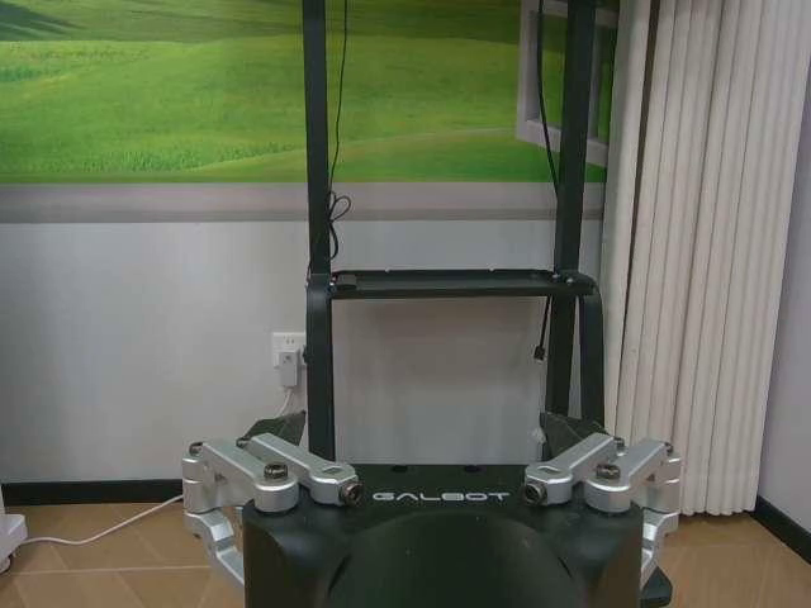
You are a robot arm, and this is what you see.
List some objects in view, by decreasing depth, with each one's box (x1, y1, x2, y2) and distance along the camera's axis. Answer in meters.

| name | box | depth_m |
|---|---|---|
| white wall socket | [272, 332, 305, 367] | 1.162 |
| white power adapter | [278, 350, 300, 389] | 1.150 |
| black cable | [328, 0, 352, 261] | 1.116 |
| green landscape mural | [0, 0, 565, 182] | 1.036 |
| white curtain | [602, 0, 811, 514] | 0.976 |
| black metal frame | [303, 0, 603, 459] | 0.887 |

